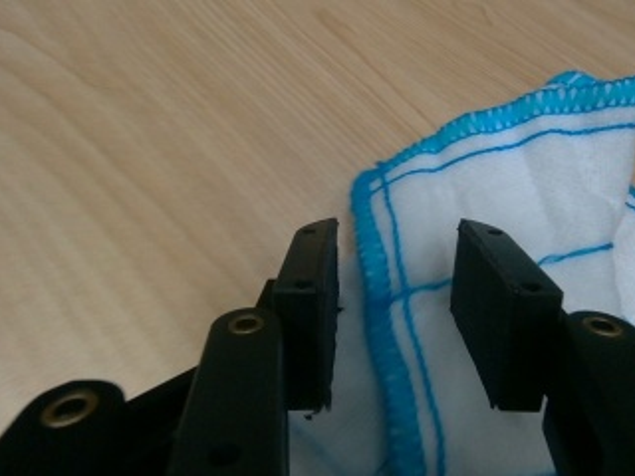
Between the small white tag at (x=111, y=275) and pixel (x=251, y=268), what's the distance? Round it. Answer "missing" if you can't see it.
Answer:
missing
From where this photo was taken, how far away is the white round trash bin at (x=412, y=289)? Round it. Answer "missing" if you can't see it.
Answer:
missing
